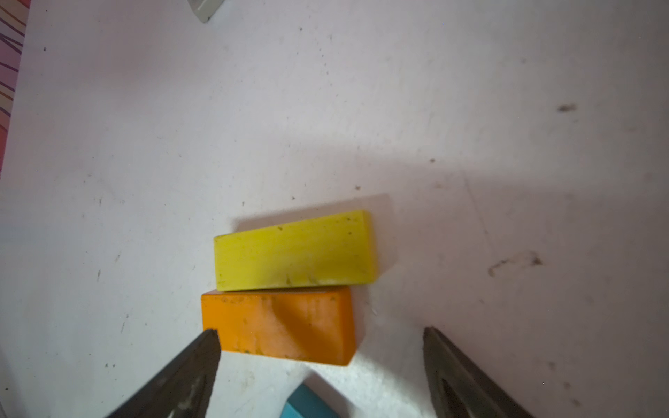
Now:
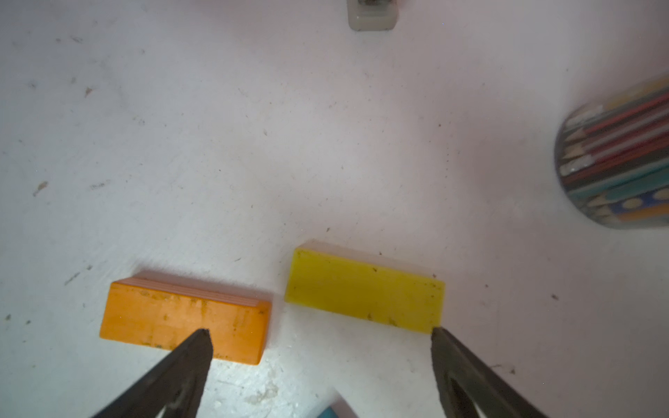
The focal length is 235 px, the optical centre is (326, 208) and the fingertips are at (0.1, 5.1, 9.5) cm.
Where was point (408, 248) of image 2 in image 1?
[318, 175]
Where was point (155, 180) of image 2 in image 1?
[138, 236]
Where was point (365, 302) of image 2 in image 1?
[281, 268]
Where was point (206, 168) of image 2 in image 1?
[158, 208]
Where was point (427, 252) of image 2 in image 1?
[339, 166]
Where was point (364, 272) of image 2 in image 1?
[272, 236]
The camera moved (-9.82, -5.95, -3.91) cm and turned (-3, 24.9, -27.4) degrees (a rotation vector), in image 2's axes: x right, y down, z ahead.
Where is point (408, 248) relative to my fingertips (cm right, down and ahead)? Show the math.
Match in image 1: (318, 175)
Lens distortion: small
With the camera's turn undone = (318, 175) rotated by (3, -24.9, 27.4) degrees = (233, 133)
Disparity in x = 233 - 408 = -175 px
Pixels from centre = 233 - 326 = -93 px
Depth = (focal length * move right - pixels from centre * move ahead) / disparity = (235 * (-9.82) - (-93) * (-3.91)) / (-175) = (-2307.7 - 363.63) / (-175) = -2671.33 / (-175) = 15.3 cm
Right of the camera: about 5.3 cm
Down from the camera: about 2.4 cm
From the fingertips = (right, down, depth) - fingertips = (5.3, 2.4, 15.3) - (0.1, 5.1, 9.5) = (5.2, -2.7, 5.8) cm
Between the fingers? no
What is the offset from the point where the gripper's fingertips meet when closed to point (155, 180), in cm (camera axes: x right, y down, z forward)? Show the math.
Match in image 1: (138, 236)
Lens distortion: small
With the camera's turn undone = (138, 236) rotated by (3, -24.9, 27.4) degrees = (-123, 46)
Disparity in x = -123 - 155 = -278 px
Pixels from centre = -123 - 326 = -449 px
Depth = (focal length * move right - pixels from centre * move ahead) / disparity = (235 * (-9.82) - (-449) * (-3.91)) / (-278) = (-2307.7 - 1755.59) / (-278) = -4063.29 / (-278) = 14.6 cm
Right of the camera: about -10.7 cm
Down from the camera: about -1.6 cm
From the fingertips = (right, down, depth) - fingertips = (-10.7, -1.6, 14.6) - (0.1, 5.1, 9.5) = (-10.8, -6.7, 5.1) cm
Between the fingers? no
